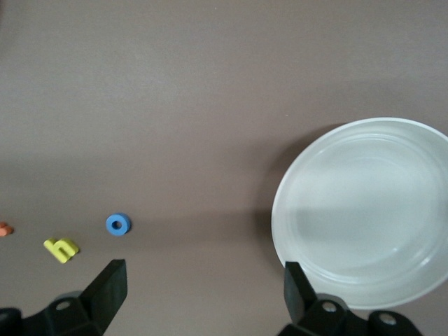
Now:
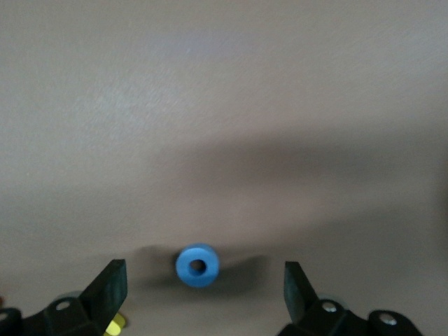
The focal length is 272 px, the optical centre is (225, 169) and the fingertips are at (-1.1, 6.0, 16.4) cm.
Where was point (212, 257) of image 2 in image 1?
[124, 221]
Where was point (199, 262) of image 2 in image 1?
[118, 223]
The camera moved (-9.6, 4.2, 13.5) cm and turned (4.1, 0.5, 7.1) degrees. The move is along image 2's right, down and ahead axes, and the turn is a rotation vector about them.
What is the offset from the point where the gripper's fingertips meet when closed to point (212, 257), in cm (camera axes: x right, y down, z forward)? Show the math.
Match in image 1: (124, 221)
Lens distortion: small
With the camera's turn undone = (124, 221) rotated by (-4.1, -0.5, -7.1) degrees = (128, 254)
Disparity in x = 128 - 212 = -84 px
Pixels from centre = 128 - 225 = -97 px
Depth = (focal length × move right - pixels from centre × move ahead) / disparity = (272 × (-9.6) - (-97) × 13.5) / (-84) = (-2611.2 - (-1309.5)) / (-84) = -1301.7 / (-84) = 15.5 cm
Right of the camera = (x - centre x) × depth / focal length = (212 - 225) × 15.5 / 272 = -0.7 cm
Down from the camera = (y - centre y) × depth / focal length = (257 - 169) × 15.5 / 272 = 5.0 cm
Offset = (right, down, depth) - fingertips = (-0.7, 5.0, 15.5) - (-1.1, 6.0, 16.4) = (0.4, -1.0, -0.9) cm
Between the fingers? yes
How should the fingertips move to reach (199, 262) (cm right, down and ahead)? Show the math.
Match in image 1: (118, 223)
Lens distortion: small
With the camera's turn undone = (118, 223) rotated by (-4.1, -0.5, -7.1) degrees = (122, 257)
Disparity in x = 122 - 199 = -77 px
Pixels from centre = 122 - 225 = -103 px
Depth = (focal length × move right - pixels from centre × move ahead) / disparity = (272 × (-9.6) - (-103) × 13.5) / (-77) = (-2611.2 - (-1390.5)) / (-77) = -1220.7 / (-77) = 15.9 cm
Right of the camera = (x - centre x) × depth / focal length = (199 - 225) × 15.9 / 272 = -1.5 cm
Down from the camera = (y - centre y) × depth / focal length = (262 - 169) × 15.9 / 272 = 5.4 cm
Offset = (right, down, depth) - fingertips = (-1.5, 5.4, 15.9) - (-1.1, 6.0, 16.4) = (-0.4, -0.6, -0.5) cm
Between the fingers? yes
